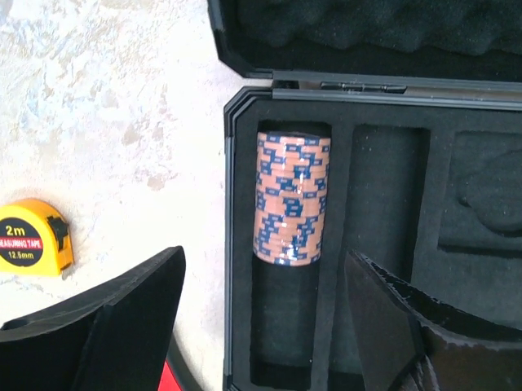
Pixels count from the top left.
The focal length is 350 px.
<question>find the forward offset of the yellow tape measure from the fingertips along the approach axis</question>
<answer>2.9 inches</answer>
<question>find the forward offset of the case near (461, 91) from the fingertips along the approach axis</question>
<answer>3.0 inches</answer>
<question>In which direction and by how much should the end effector translate sideways to align with the yellow tape measure?</question>
<answer>7.1 inches left</answer>
<question>To center the gripper on the case, go left or right?</question>
<answer>right</answer>
